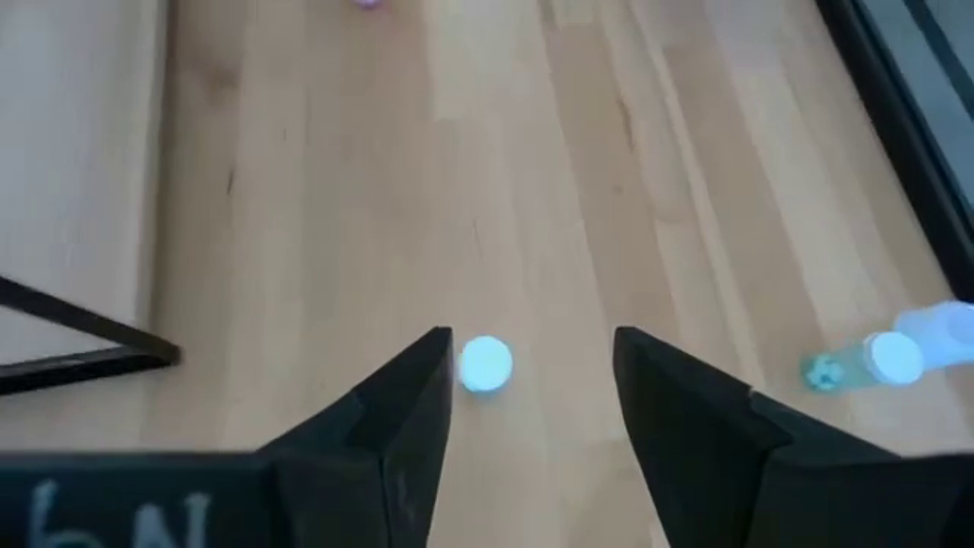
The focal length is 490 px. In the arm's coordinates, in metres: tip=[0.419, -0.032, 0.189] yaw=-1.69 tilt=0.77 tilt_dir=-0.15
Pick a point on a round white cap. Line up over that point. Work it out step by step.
Round white cap: pixel (894, 355)
Where the gripper would land: (492, 434)
Error right in the picture: about 0.205 m
Error up in the picture: about 0.035 m
Picture right, in the arm's axes = (cos(yaw), sin(yaw)) = (cos(-1.69), sin(-1.69)) = (-0.119, -0.993)
Picture up, in the arm's axes = (-sin(yaw), cos(yaw)) = (0.993, -0.119)
Move = error right * picture right + error up * picture up = 0.205 * (-0.119, -0.993) + 0.035 * (0.993, -0.119) = (0.010, -0.208) m
New position = tip + move = (0.419, -0.032) + (0.010, -0.208) = (0.429, -0.240) m
Distance to move = sqrt(0.010^2 + (-0.208)^2) = 0.208 m
Already lined up (within 0.02 m)? 0.208 >= 0.02, so no
